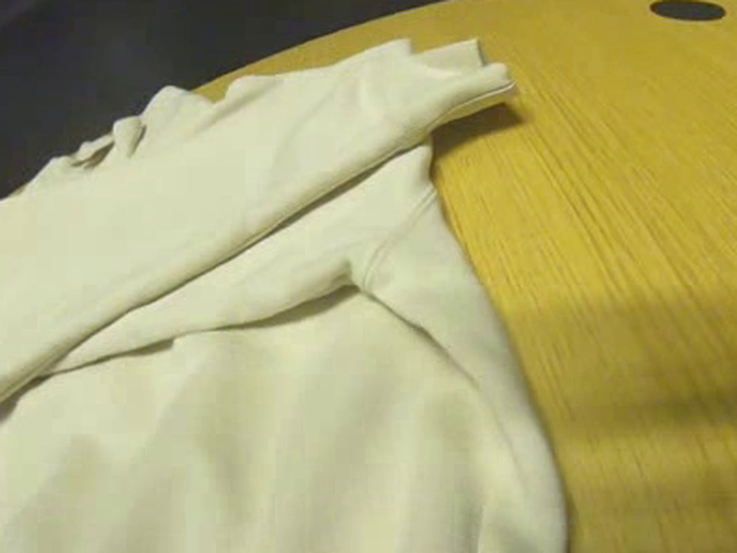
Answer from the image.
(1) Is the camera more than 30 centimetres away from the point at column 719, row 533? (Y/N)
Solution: N
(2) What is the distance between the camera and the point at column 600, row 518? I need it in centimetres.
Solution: roughly 14 centimetres
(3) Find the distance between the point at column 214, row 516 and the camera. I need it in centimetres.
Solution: roughly 16 centimetres
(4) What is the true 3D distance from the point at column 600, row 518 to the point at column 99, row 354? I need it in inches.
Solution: roughly 8 inches
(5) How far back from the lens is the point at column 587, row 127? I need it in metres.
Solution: roughly 0.28 metres
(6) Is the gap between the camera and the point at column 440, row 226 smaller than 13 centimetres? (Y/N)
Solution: N
